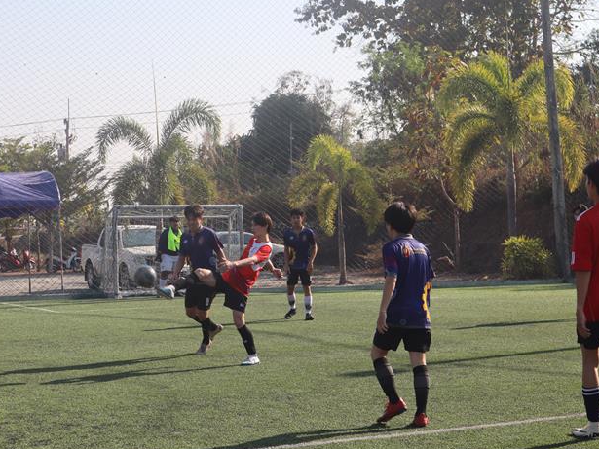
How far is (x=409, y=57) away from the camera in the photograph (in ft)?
130

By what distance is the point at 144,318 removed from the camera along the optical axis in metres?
16.8

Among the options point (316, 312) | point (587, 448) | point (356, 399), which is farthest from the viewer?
point (316, 312)

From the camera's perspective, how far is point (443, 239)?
35559 millimetres

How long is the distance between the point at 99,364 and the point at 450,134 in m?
19.5

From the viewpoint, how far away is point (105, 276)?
25.1m

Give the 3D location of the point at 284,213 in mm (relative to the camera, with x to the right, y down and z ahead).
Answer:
(-523, -384, 34407)

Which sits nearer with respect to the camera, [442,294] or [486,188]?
[442,294]

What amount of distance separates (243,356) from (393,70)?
32848 mm

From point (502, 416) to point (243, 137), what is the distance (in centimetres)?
4133

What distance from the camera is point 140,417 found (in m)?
7.27

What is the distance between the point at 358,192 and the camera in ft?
97.3

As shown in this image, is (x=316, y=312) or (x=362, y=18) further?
(x=362, y=18)

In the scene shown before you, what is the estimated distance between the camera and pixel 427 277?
6784 millimetres

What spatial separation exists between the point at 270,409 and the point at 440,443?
1.80m

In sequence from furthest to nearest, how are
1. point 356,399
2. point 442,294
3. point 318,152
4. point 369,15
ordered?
point 369,15 → point 318,152 → point 442,294 → point 356,399

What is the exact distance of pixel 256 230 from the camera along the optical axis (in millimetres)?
10633

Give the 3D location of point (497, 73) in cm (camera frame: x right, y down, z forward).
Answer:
(594, -454, 2888)

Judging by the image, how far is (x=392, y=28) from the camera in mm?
43043

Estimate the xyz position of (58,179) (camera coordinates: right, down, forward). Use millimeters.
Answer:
(-11073, -2062, 44228)

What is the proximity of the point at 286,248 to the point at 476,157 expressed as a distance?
1265 cm

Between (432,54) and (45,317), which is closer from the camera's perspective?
(45,317)

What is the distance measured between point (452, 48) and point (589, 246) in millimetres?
37012
